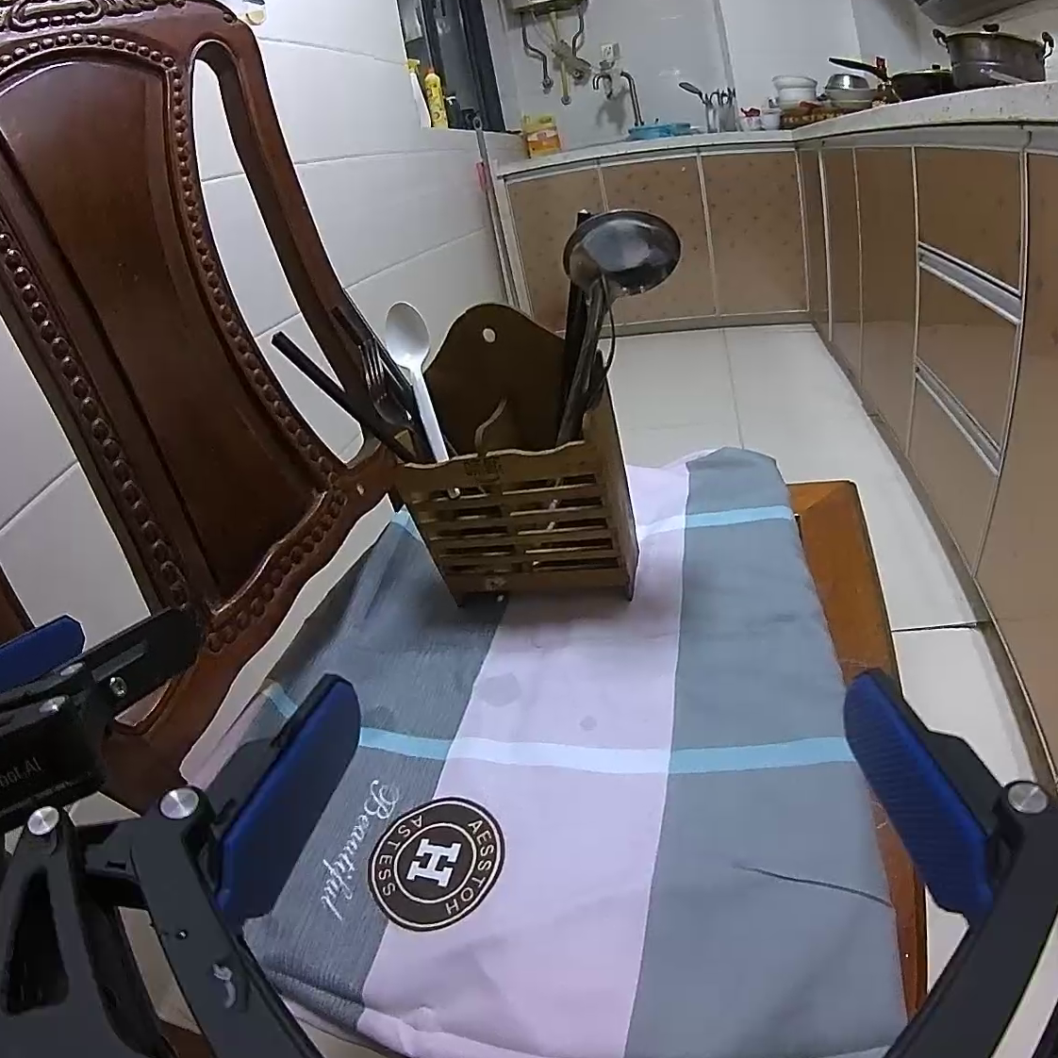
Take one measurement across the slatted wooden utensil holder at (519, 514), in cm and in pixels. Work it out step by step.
Actual span ≈ 19.7 cm
Edge pixels: (509, 308), (519, 591)
Apparent span = √((519 - 509)² + (591 - 308)²) = 283 px
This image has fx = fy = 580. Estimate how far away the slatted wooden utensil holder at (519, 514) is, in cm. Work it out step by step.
Distance from the camera = focal length · actual span / apparent span = 580 · 19.7 / 283 = 40.4 cm
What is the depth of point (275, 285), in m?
0.887
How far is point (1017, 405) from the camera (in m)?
0.636
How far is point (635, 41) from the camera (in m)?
1.976
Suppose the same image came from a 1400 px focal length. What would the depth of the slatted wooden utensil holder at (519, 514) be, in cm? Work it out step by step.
Distance from the camera = focal length · actual span / apparent span = 1400 · 19.7 / 283 = 97.5 cm
